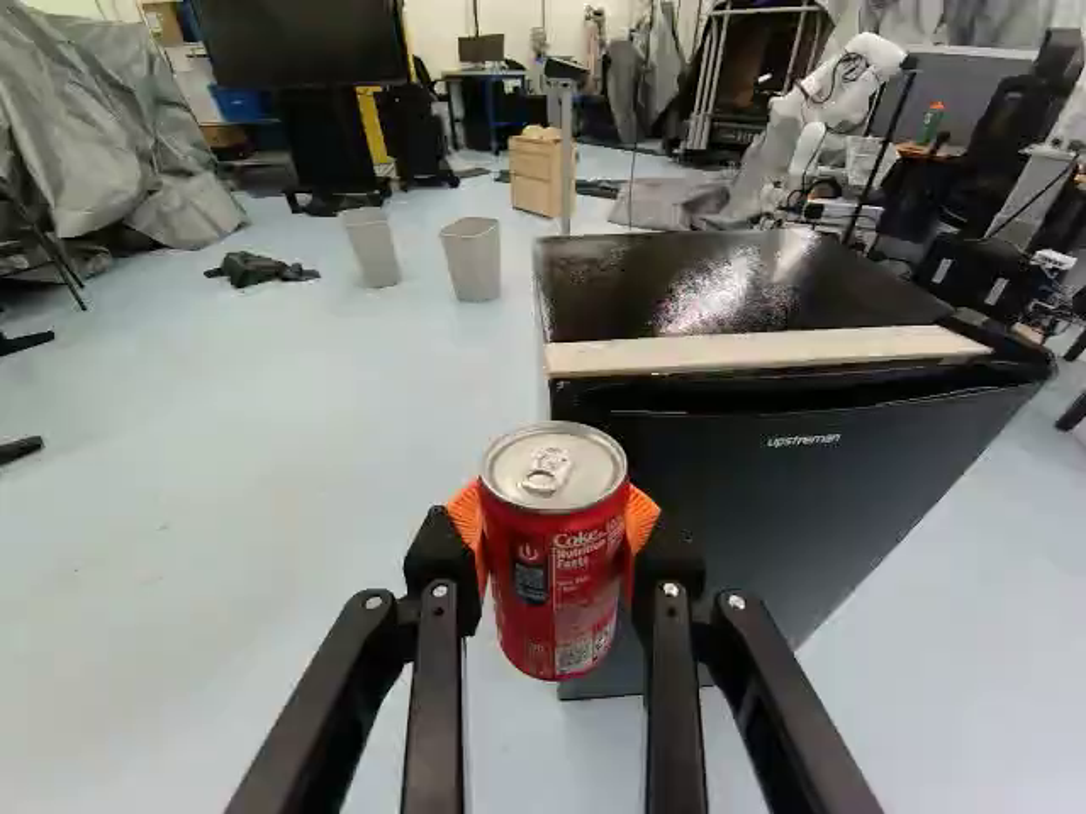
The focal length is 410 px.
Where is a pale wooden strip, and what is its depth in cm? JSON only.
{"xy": [835, 346], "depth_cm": 38.7}
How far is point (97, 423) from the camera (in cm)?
148.1
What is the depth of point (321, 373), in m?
1.74
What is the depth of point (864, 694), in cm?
84.0
